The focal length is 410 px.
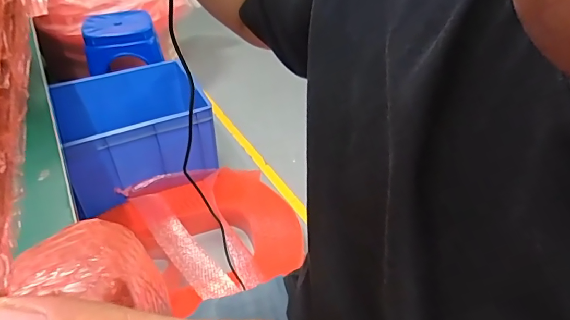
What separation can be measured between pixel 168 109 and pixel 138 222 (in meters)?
0.62

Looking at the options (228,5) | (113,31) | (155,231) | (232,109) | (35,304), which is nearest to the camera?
(35,304)

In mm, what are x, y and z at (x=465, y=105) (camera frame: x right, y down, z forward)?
(84, -26, 189)

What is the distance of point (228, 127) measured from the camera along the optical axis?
168.0 cm

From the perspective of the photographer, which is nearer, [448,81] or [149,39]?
[448,81]

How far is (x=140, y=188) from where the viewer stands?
1.33 meters

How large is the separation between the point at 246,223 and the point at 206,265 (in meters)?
0.20

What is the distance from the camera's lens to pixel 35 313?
0.08 m

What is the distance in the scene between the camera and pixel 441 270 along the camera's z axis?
204 millimetres

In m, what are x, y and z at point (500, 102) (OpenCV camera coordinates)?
(0.096, -0.026, 0.180)

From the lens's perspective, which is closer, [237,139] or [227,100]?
[237,139]

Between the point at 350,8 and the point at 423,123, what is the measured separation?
10.1cm

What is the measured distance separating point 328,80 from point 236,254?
2.966 feet

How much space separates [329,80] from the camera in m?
0.28

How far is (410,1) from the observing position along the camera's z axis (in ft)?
0.69

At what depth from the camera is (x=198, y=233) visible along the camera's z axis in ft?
4.34

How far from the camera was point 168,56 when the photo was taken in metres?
2.12

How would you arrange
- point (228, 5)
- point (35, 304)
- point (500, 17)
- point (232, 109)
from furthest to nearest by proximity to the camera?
point (232, 109) → point (228, 5) → point (500, 17) → point (35, 304)

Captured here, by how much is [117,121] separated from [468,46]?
1.60 metres

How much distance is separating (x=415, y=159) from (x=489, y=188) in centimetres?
3.9

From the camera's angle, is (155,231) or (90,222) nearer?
(90,222)

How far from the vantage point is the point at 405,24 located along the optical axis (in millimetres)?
212

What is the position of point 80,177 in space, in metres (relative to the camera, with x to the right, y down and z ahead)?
(-0.609, 0.054, 1.209)
